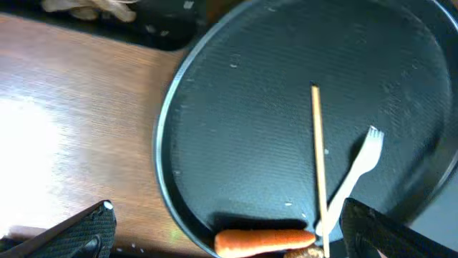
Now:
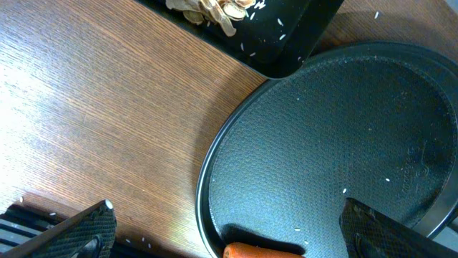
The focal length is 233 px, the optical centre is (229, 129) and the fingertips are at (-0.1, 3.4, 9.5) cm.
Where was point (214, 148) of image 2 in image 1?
[161, 140]
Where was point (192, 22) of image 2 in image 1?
[84, 19]
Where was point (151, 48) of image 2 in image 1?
[60, 58]
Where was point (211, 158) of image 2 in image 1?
[163, 151]
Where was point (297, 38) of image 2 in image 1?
[202, 0]
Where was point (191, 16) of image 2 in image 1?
[81, 12]
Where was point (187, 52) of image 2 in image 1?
[99, 52]
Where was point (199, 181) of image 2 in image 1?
[158, 178]
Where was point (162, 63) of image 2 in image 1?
[78, 70]
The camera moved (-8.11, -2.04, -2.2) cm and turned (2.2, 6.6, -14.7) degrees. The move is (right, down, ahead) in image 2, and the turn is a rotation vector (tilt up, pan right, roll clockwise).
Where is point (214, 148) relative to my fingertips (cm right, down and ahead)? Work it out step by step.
In image 1: (161, 140)
Lens distortion: small
With the camera's turn undone = (161, 140) rotated by (-2.2, -6.6, 14.7) degrees = (129, 128)
Disparity in x = 129 - 214 = -85 px
Pixels from centre = 129 - 229 = -100 px
Depth = (focal length × move right - pixels from centre × move ahead) / disparity = (233 × (-8.11) - (-100) × (-2.2)) / (-85) = (-1889.63 - 220) / (-85) = -2109.63 / (-85) = 24.8 cm
Right of the camera = (x - centre x) × depth / focal length = (214 - 229) × 24.8 / 233 = -1.6 cm
Down from the camera = (y - centre y) × depth / focal length = (148 - 129) × 24.8 / 233 = 2.0 cm
From the fingertips = (right, down, depth) - fingertips = (-1.6, 2.0, 24.8) - (-0.1, 3.4, 9.5) = (-1.5, -1.4, 15.3) cm
Would closing now pinch that exact spot? no
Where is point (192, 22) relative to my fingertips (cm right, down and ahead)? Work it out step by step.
In image 1: (84, 19)
Lens distortion: small
With the camera's turn undone = (84, 19) rotated by (-2.2, -6.6, 14.7) degrees = (82, -16)
Disparity in x = 82 - 192 = -110 px
Pixels from centre = 82 - 229 = -147 px
Depth = (focal length × move right - pixels from centre × move ahead) / disparity = (233 × (-8.11) - (-147) × (-2.2)) / (-110) = (-1889.63 - 323.4) / (-110) = -2213.03 / (-110) = 20.1 cm
Right of the camera = (x - centre x) × depth / focal length = (192 - 229) × 20.1 / 233 = -3.2 cm
Down from the camera = (y - centre y) × depth / focal length = (22 - 129) × 20.1 / 233 = -9.2 cm
From the fingertips = (right, down, depth) - fingertips = (-3.2, -9.2, 20.1) - (-0.1, 3.4, 9.5) = (-3.1, -12.6, 10.6) cm
Would closing now pinch that exact spot? no
